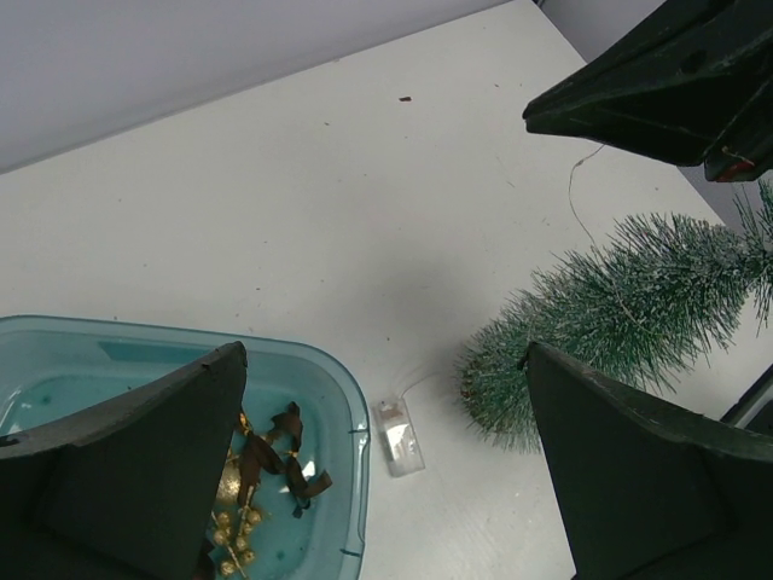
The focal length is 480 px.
What's the sideways direction that gets the gripper clear of the gold ball at (226, 562)?
Options: right | left
Answer: right
Which way along the image's horizontal axis does the gold ball at (226, 562) need to go to meet the blue tray at (63, 365)? Reply with left or right.
Options: right | left
Answer: left
Does the gold ball at (226, 562) need to move down or up in the image so that it reaches the blue tray at (63, 365)?
Options: down | up
Answer: up
Would 6.6 centimeters of travel straight ahead put the fingertips further forward than the blue tray at (63, 365)?
Options: Yes | No
Answer: No
